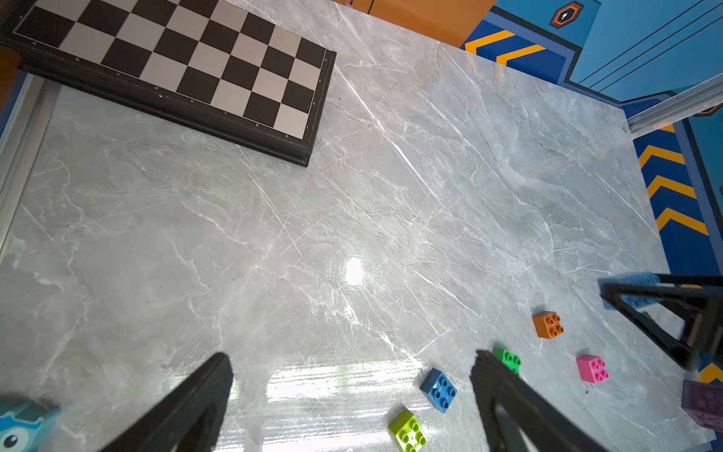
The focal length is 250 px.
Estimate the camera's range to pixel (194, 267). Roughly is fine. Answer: Somewhere near 28cm.
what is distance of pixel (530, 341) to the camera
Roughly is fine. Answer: Around 40cm.
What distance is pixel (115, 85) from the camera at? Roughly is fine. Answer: Roughly 27cm from the viewpoint.
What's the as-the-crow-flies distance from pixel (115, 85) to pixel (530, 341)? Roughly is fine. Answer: Straight line: 63cm.
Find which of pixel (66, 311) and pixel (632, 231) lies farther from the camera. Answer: Pixel (632, 231) is farther.
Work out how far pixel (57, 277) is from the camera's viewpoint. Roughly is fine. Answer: That's 24cm.
